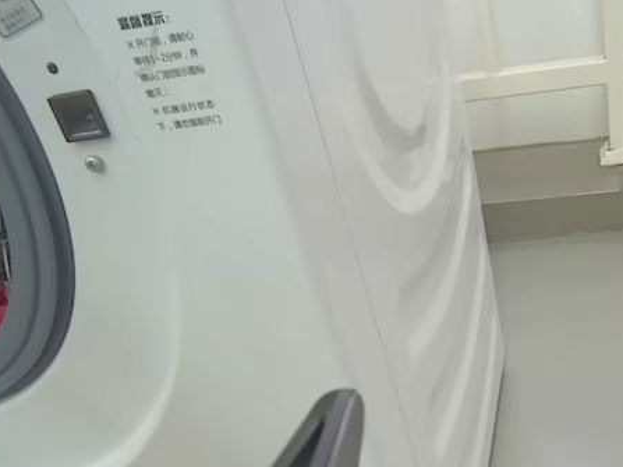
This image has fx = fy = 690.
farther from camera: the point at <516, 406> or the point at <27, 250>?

The point at <516, 406>

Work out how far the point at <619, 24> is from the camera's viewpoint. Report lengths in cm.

~94.1 centimeters

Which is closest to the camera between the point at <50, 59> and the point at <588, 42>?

The point at <50, 59>

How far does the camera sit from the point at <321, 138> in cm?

~33.2 centimeters

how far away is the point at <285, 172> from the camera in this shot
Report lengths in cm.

~30.1 centimeters

